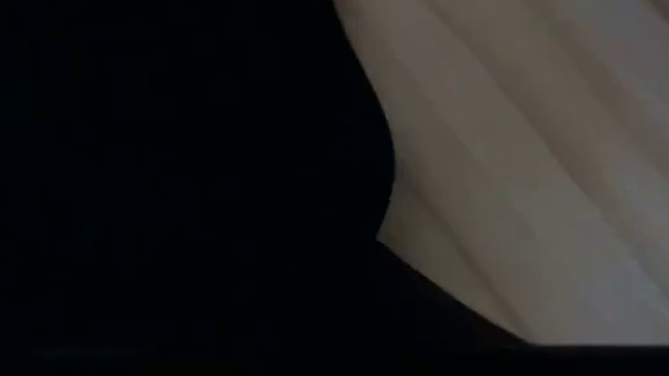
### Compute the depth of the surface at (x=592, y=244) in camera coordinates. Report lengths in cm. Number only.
11.3

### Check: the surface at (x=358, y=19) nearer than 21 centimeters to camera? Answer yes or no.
yes

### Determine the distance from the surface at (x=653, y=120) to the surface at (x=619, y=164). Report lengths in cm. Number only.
1.6

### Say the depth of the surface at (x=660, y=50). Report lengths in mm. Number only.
117

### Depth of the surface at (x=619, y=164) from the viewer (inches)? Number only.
4.5

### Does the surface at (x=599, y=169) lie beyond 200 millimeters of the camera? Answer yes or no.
no

